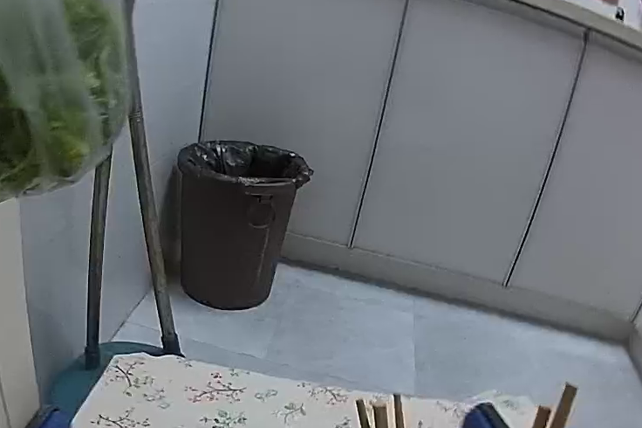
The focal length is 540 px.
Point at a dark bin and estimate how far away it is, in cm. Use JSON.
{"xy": [237, 189], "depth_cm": 99.8}
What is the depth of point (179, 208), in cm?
112.5
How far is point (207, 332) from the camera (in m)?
1.084
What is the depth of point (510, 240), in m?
1.200
